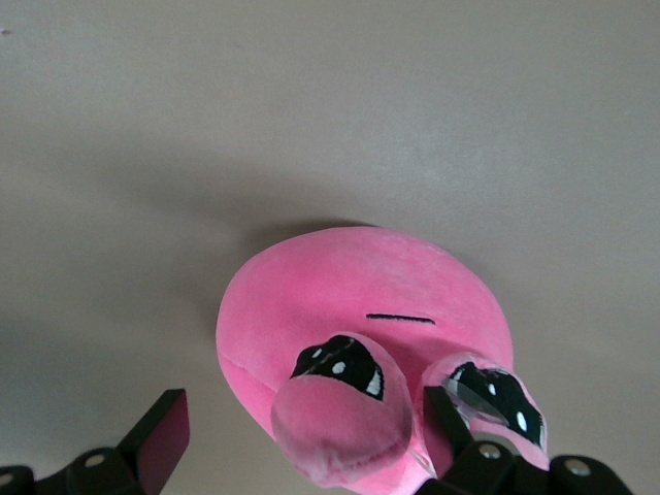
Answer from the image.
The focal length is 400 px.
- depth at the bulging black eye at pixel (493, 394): 0.148 m
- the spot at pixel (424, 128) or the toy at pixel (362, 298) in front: the toy at pixel (362, 298)
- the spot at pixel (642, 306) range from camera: 0.312 m
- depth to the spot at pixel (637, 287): 0.309 m
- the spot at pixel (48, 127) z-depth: 0.291 m
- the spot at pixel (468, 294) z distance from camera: 0.228 m
